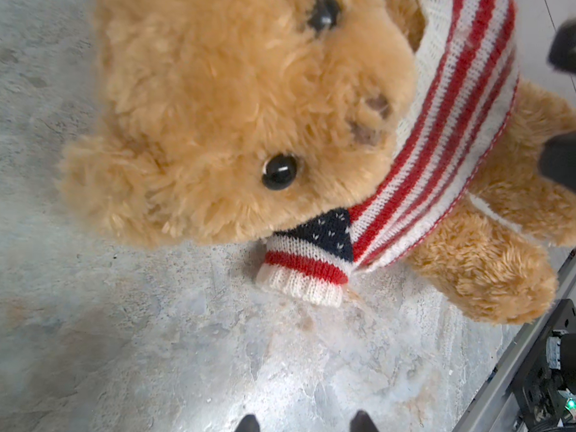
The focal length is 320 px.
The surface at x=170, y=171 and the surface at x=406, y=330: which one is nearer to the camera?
surface at x=170, y=171

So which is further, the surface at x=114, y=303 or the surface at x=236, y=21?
surface at x=114, y=303

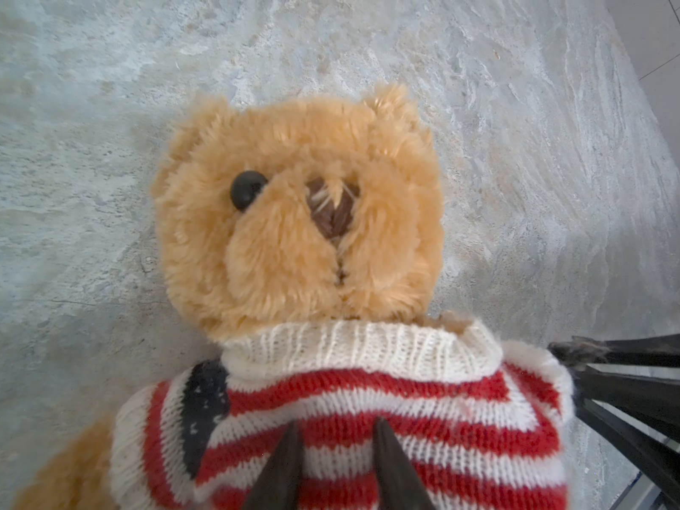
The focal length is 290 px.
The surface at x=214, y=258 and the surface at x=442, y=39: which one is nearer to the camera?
surface at x=214, y=258

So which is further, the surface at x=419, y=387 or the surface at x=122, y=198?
surface at x=122, y=198

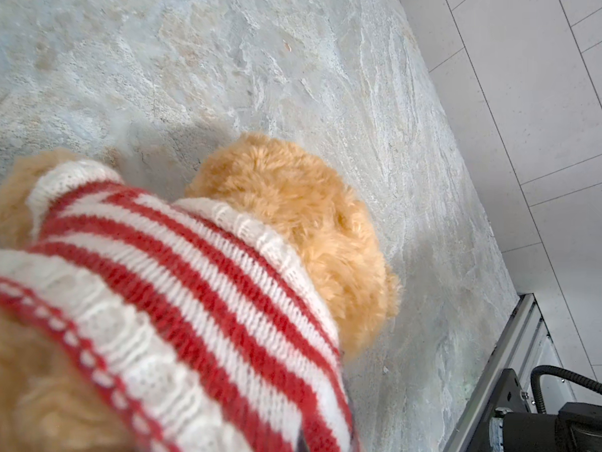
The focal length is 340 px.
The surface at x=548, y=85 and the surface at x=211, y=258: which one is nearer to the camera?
surface at x=211, y=258

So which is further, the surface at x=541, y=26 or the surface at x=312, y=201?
surface at x=541, y=26

